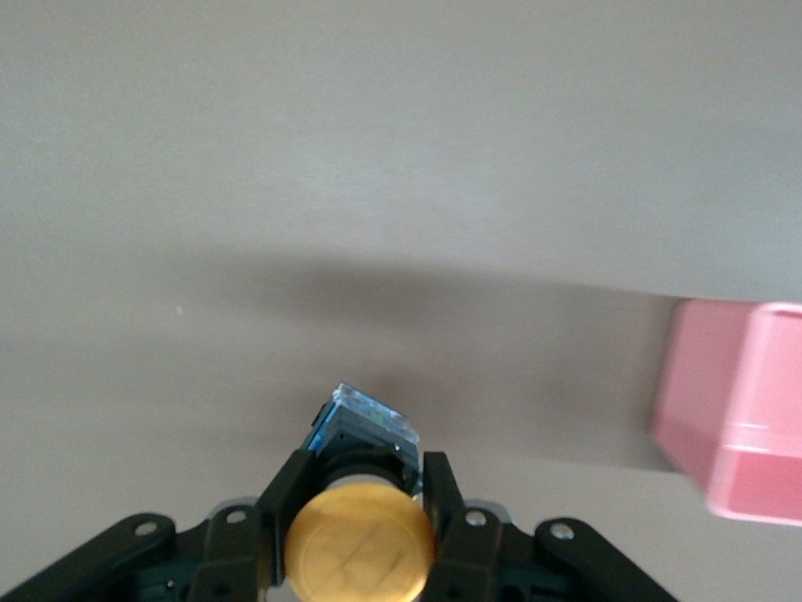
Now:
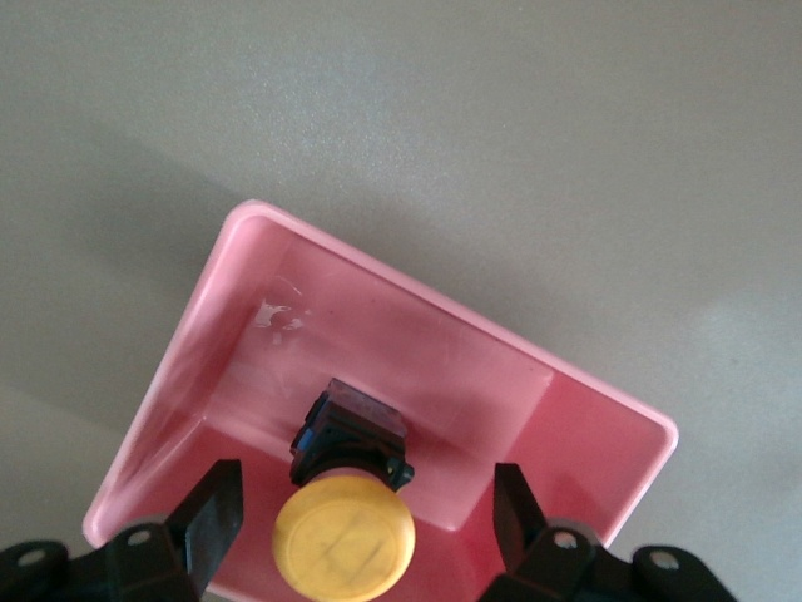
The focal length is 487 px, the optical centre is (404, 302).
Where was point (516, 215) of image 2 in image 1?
out of view
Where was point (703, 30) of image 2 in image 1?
out of view
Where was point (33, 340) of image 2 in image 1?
[543, 423]
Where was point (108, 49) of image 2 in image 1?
[550, 237]
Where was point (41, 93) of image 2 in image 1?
[519, 277]
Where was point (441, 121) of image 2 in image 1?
[752, 200]
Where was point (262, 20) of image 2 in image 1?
[631, 185]
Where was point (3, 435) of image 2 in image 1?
[537, 488]
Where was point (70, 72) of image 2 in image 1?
[532, 258]
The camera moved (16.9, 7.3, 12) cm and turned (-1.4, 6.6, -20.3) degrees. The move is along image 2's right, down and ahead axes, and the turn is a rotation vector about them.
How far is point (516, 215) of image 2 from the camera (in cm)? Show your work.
Match in image 1: out of view, so can't triangulate
Depth by eye ≈ 19.8 cm
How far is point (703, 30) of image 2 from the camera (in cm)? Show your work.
Match in image 1: out of view, so can't triangulate
Depth by eye ≈ 19.0 cm
